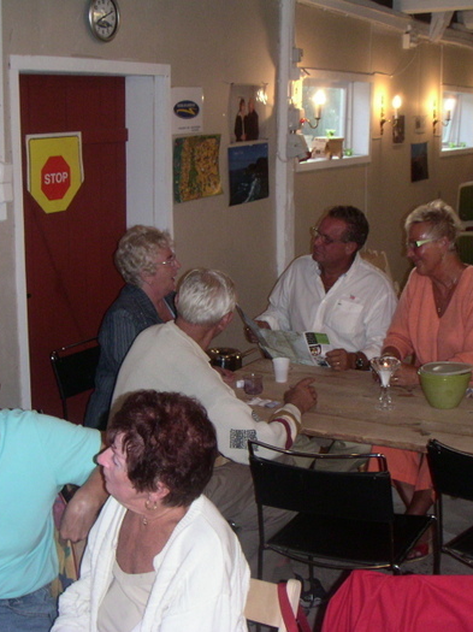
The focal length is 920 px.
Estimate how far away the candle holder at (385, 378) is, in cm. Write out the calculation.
Endpoints: (391, 355), (380, 408)
Physical size ~ 18.3 cm
Size in the image = sqrt((391 - 380)**2 + (408 - 355)**2) = 54 px
Depth = focal length * physical size / size in the image = 920 * 18.3 / 54 = 311.8 cm
